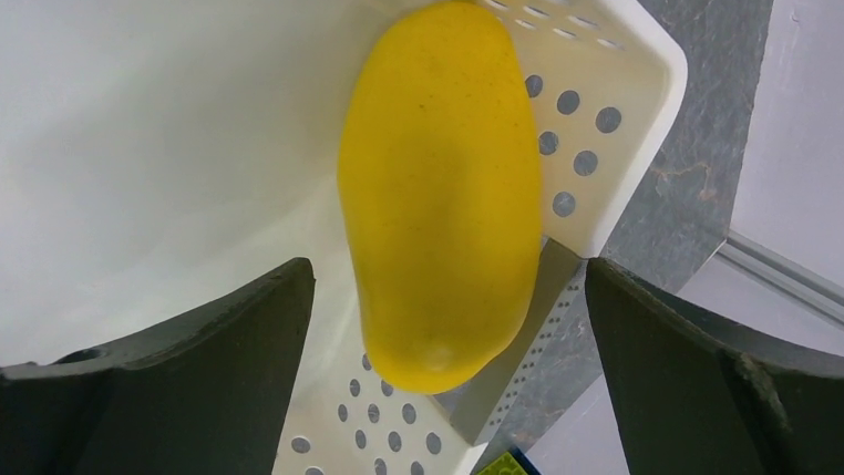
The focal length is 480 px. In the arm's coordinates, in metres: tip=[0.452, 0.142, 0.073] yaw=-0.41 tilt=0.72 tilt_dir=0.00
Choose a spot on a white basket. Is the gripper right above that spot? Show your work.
White basket: at (177, 53)
Going straight down, the gripper lands at: (448, 264)
Offset right in the picture ≈ -0.046 m
Offset up in the picture ≈ 0.061 m
Picture right, in the arm's axes = (cos(yaw), sin(yaw)) = (cos(-0.41), sin(-0.41)) = (0.917, -0.399)
Picture up, in the arm's axes = (-sin(yaw), cos(yaw)) = (0.399, 0.917)
Move = offset right · picture right + offset up · picture up = -0.046 · (0.917, -0.399) + 0.061 · (0.399, 0.917) = (-0.018, 0.074) m
Goal = tip + move = (0.452, 0.142) + (-0.018, 0.074) = (0.434, 0.216) m
Length of the move = √((-0.018)² + 0.074²) = 0.076 m
Lined up (within 0.02 m)? 0.076 ≥ 0.02, so no
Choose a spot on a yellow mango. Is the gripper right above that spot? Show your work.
Yellow mango: at (438, 151)
Going straight down, the gripper lands at: (448, 264)
Offset right in the picture ≈ -0.003 m
Offset up in the picture ≈ 0.040 m
Picture right, in the arm's axes = (cos(yaw), sin(yaw)) = (cos(-0.41), sin(-0.41)) = (0.917, -0.399)
Picture up, in the arm's axes = (-sin(yaw), cos(yaw)) = (0.399, 0.917)
Move = offset right · picture right + offset up · picture up = -0.003 · (0.917, -0.399) + 0.040 · (0.399, 0.917) = (0.013, 0.038) m
Goal = tip + move = (0.452, 0.142) + (0.013, 0.038) = (0.465, 0.180) m
Length of the move = √(0.013² + 0.038²) = 0.040 m
Lined up (within 0.02 m)? 0.040 ≥ 0.02, so no
